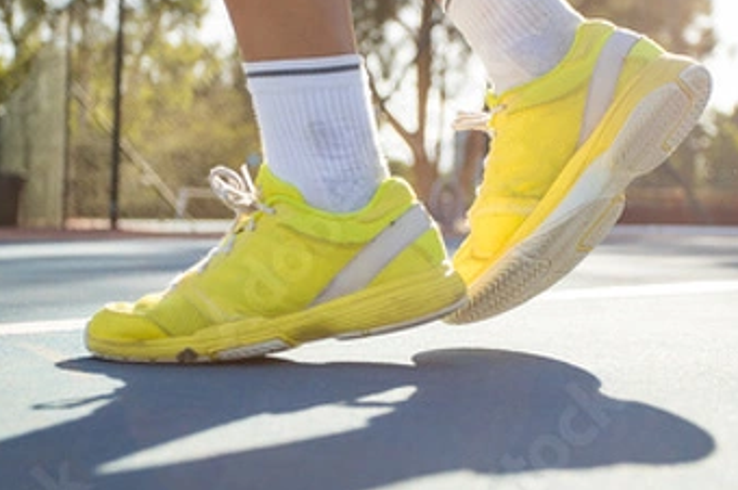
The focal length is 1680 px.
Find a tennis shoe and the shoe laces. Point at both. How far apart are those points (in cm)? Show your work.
Tennis shoe: pixel (289, 280), depth ≈ 123.1 cm
Shoe laces: pixel (239, 204), depth ≈ 127.7 cm
Difference in the image plane ≈ 6.9 cm
Depth difference = 127.7 - 123.1 = 4.6 cm
Total distance = √(difference in the image plane² + depth difference²) = √(6.9² + 4.6²) = 8.3 cm
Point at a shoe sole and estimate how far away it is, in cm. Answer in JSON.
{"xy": [296, 326], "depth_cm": 123.1}
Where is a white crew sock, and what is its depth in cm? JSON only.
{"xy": [320, 129], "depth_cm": 125.2}
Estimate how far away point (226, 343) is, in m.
1.22
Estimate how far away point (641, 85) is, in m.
1.35
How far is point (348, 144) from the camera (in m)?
1.26
